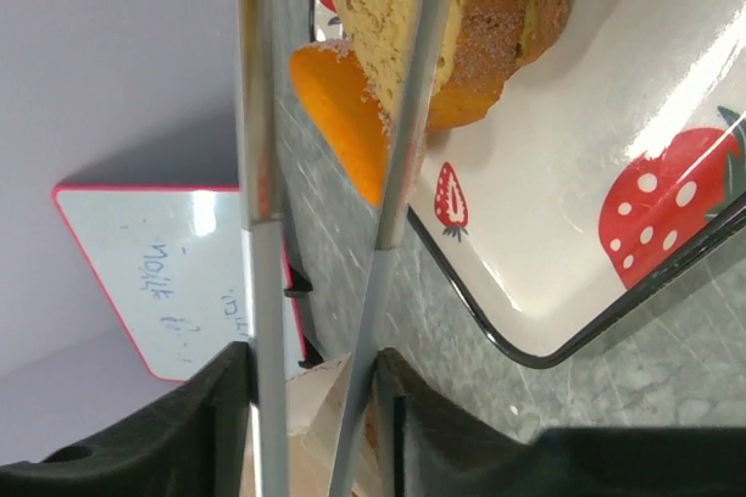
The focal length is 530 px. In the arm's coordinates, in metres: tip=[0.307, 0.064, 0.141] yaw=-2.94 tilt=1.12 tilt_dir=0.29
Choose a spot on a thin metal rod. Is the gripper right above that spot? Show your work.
Thin metal rod: pixel (265, 456)
Going straight down, the gripper lands at: (656, 211)
Error right in the image ≈ 0.016 m, after correcting for the viewing angle (in raw pixels, the point is left of the landing spot)
Error up in the image ≈ -0.009 m
Image right, in the arm's axes = (cos(yaw), sin(yaw)) = (cos(-2.94), sin(-2.94)) = (-0.980, -0.200)
Image up, in the arm's axes = (-sin(yaw), cos(yaw)) = (0.200, -0.980)
Move = error right × image right + error up × image up = 0.016 × (-0.980, -0.200) + (-0.009) × (0.200, -0.980) = (-0.017, 0.006) m
Goal = tip + move = (0.307, 0.064) + (-0.017, 0.006) = (0.290, 0.070) m
Length of the move = √((-0.017)² + 0.006²) = 0.018 m
Lined up (within 0.02 m)? 0.018 < 0.02, so yes
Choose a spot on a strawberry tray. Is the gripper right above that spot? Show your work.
Strawberry tray: pixel (667, 124)
Going straight down, the gripper lands at: (656, 211)
Error right in the image ≈ -0.013 m, after correcting for the viewing angle (in raw pixels, the point is right of the landing spot)
Error up in the image ≈ 0.026 m
Image right, in the arm's axes = (cos(yaw), sin(yaw)) = (cos(-2.94), sin(-2.94)) = (-0.980, -0.200)
Image up, in the arm's axes = (-sin(yaw), cos(yaw)) = (0.200, -0.980)
Move = error right × image right + error up × image up = -0.013 × (-0.980, -0.200) + 0.026 × (0.200, -0.980) = (0.018, -0.023) m
Goal = tip + move = (0.307, 0.064) + (0.018, -0.023) = (0.325, 0.041) m
Length of the move = √(0.018² + (-0.023)²) = 0.029 m
Lined up (within 0.02 m)? 0.029 ≥ 0.02, so no
